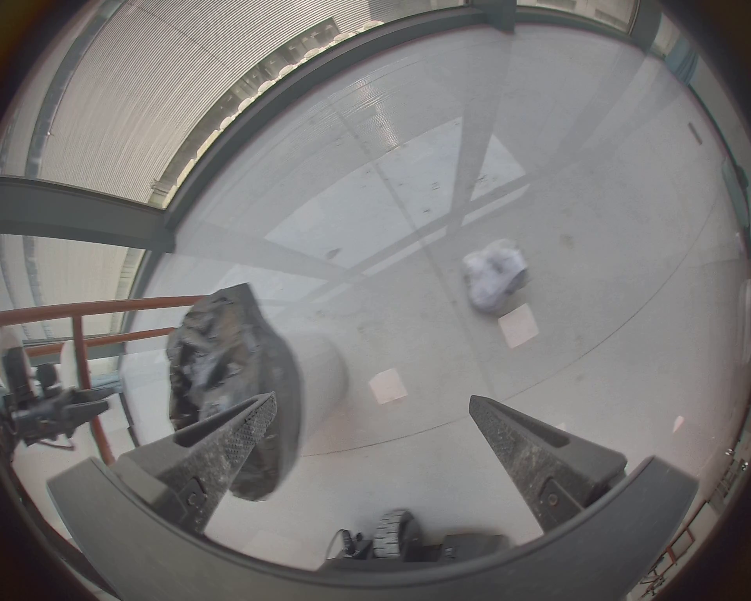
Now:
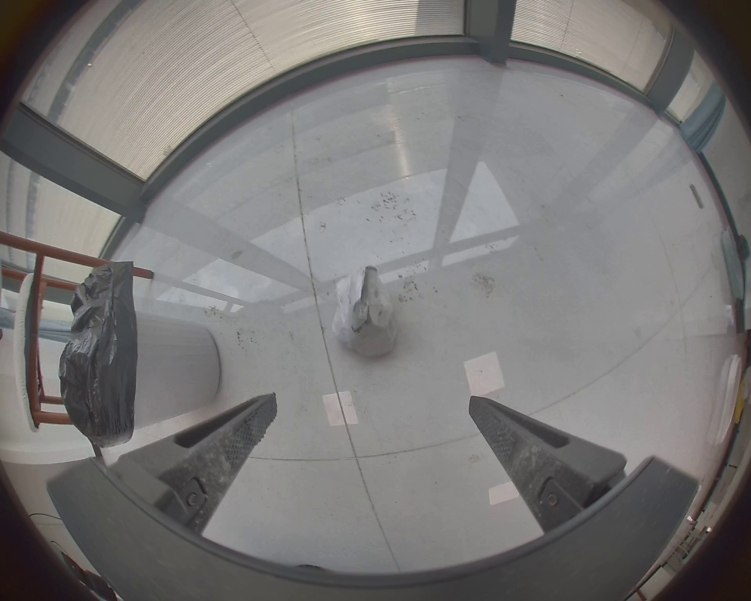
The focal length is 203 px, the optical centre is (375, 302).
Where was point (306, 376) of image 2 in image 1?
[444, 350]
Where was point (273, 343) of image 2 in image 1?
[403, 328]
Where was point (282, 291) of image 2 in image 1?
[403, 278]
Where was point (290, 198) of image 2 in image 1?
[380, 189]
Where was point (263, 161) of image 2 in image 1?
[327, 155]
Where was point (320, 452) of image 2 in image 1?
[463, 415]
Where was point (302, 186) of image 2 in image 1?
[389, 176]
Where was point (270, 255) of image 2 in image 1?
[378, 246]
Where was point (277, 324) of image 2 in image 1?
[405, 310]
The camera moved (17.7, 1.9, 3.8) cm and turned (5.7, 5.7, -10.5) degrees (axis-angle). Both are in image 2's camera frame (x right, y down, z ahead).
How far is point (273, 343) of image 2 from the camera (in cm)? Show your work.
Match in image 1: (403, 328)
Lens distortion: too large to triangulate
Estimated depth: about 32.2 cm
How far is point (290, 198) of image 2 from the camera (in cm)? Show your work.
Match in image 1: (380, 189)
Lens distortion: too large to triangulate
Estimated depth: about 35.7 cm
